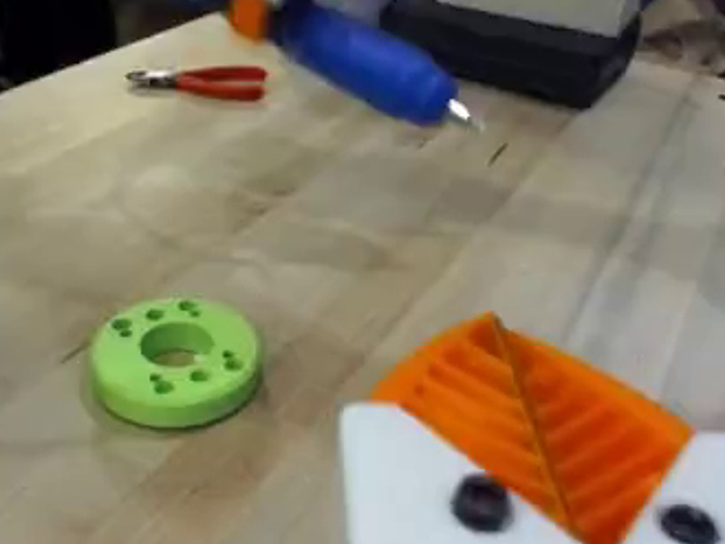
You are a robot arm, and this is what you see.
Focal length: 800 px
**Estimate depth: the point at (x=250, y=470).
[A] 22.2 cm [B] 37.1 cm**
[B]

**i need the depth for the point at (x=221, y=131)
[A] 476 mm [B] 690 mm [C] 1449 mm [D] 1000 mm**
[B]

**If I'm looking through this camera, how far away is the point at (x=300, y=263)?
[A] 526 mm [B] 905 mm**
[A]

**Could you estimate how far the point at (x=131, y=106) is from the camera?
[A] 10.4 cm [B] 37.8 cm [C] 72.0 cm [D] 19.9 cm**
[C]

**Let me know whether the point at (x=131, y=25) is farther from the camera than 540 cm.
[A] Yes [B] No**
[B]

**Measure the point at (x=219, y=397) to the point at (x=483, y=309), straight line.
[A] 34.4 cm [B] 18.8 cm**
[B]

